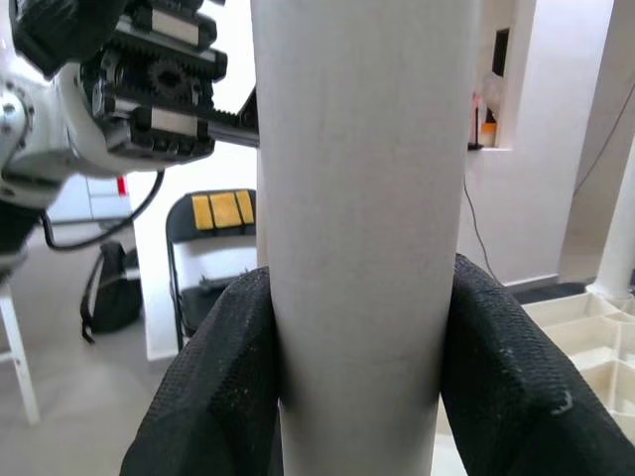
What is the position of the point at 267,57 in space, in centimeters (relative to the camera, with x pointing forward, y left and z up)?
(6.3, 0.8, 2.7)

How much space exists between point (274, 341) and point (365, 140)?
42 mm

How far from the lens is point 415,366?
0.071m

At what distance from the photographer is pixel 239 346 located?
6.5 centimetres

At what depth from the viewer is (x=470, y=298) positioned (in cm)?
7.4

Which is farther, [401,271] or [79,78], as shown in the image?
[79,78]

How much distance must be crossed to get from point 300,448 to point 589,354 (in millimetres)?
496

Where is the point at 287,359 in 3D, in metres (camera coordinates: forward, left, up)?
(0.075, 0.005, -0.023)

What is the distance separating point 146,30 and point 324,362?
139 millimetres

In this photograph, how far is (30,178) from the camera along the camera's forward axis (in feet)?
0.765

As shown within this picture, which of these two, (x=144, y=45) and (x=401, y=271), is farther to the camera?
(x=144, y=45)

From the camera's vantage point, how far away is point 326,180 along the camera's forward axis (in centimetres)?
6.0

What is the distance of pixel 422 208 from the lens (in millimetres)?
62

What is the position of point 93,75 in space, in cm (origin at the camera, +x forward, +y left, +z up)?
(16.0, 8.7, 6.2)

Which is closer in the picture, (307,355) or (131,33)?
(307,355)

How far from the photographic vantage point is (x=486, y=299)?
0.072 metres

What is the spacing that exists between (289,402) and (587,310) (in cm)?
58.1

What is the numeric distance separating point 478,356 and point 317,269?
0.030 m

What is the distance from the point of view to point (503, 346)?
2.45 inches

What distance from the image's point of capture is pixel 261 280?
0.082m
